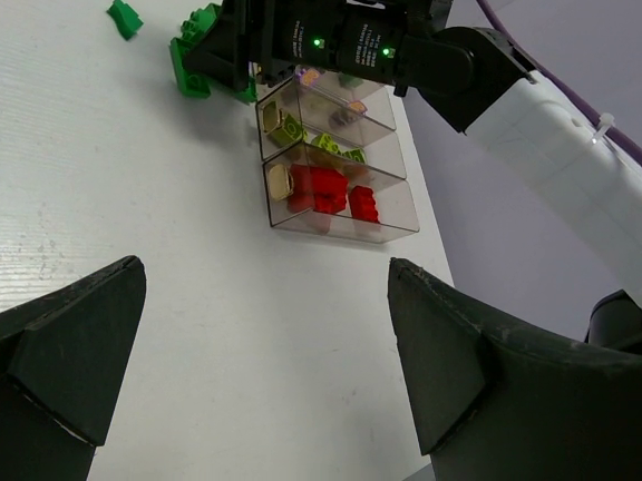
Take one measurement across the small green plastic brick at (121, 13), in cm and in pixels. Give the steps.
Physical size ≈ 3.5 cm
Edges: (114, 1), (135, 34)
Size in the image = √((135 − 114)² + (34 − 1)²) = 39 px
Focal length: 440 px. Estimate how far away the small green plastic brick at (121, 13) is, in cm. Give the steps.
Depth = focal length × physical size / size in the image = 440 × 3.5 / 39 = 39.5 cm
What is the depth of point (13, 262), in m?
0.297
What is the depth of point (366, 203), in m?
0.597
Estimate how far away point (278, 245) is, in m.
0.483
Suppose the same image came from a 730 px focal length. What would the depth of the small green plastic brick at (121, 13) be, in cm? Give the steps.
Depth = focal length × physical size / size in the image = 730 × 3.5 / 39 = 65.5 cm
